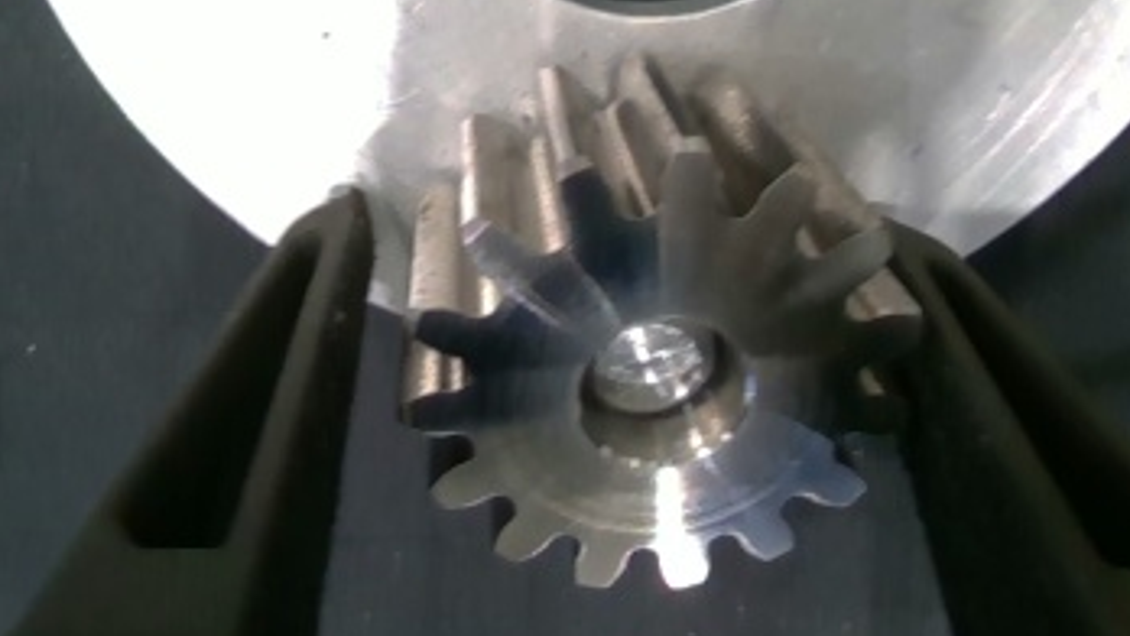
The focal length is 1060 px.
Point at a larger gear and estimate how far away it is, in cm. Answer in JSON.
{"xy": [664, 313], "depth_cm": 10.2}
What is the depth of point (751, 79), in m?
0.12
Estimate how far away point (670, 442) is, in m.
0.11
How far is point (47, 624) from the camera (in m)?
0.07
